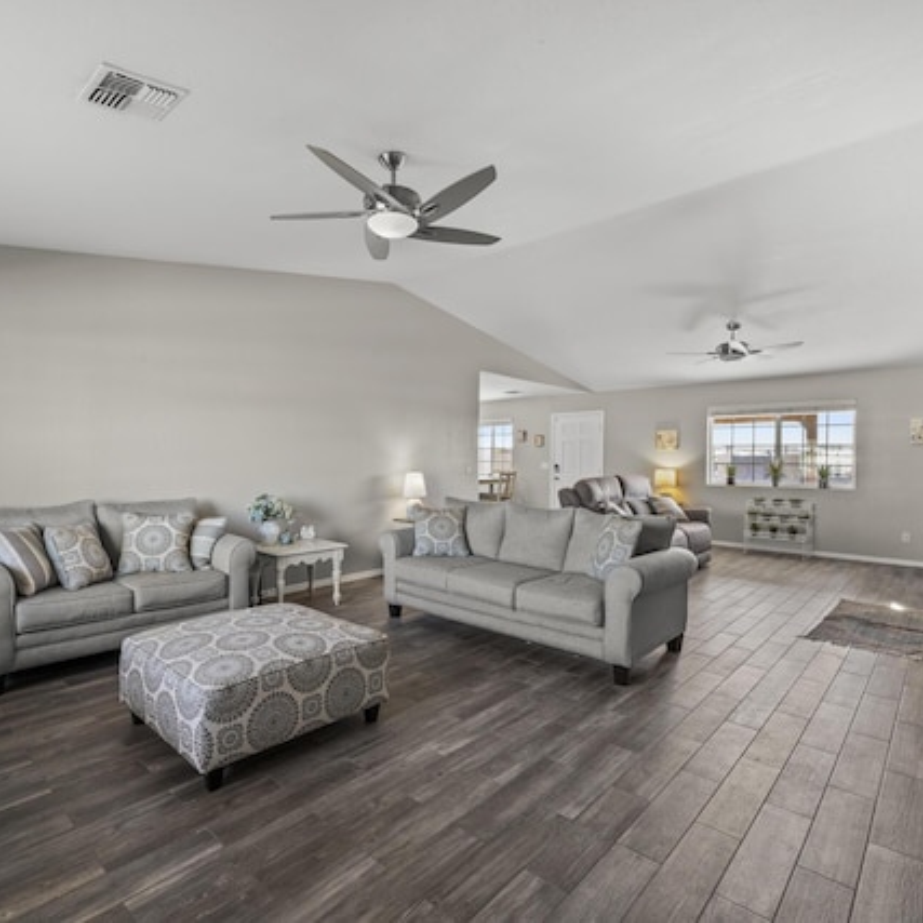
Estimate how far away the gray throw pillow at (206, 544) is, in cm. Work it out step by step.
Edges: (220, 516), (194, 568)
Physical span ≈ 41.7 cm
Span in the image = √((220 - 194)² + (568 - 516)²) = 58 px
Focal length ≈ 600 px
Depth = focal length · physical span / span in the image = 600 · 41.7 / 58 = 431.4 cm
